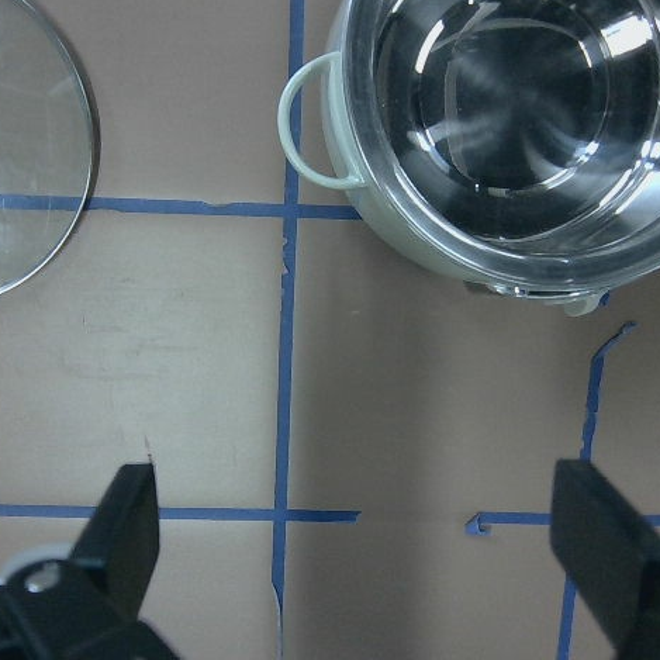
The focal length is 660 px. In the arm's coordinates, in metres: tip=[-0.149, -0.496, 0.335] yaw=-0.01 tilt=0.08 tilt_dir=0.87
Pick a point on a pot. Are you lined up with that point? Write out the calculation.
Pot: at (536, 140)
Going straight down, the gripper lands at: (309, 306)
Error right in the image ≈ 0.149 m
Error up in the image ≈ 0.111 m
Image right, in the arm's axes = (cos(yaw), sin(yaw)) = (cos(-0.01), sin(-0.01)) = (1.000, -0.010)
Image up, in the arm's axes = (-sin(yaw), cos(yaw)) = (0.010, 1.000)
Move = error right × image right + error up × image up = 0.149 × (1.000, -0.010) + 0.111 × (0.010, 1.000) = (0.150, 0.110) m
New position = tip + move = (-0.149, -0.496) + (0.150, 0.110) = (0.001, -0.386) m
Distance to move = √(0.150² + 0.110²) = 0.186 m
Lined up (within 0.02 m)? 0.186 ≥ 0.02, so no
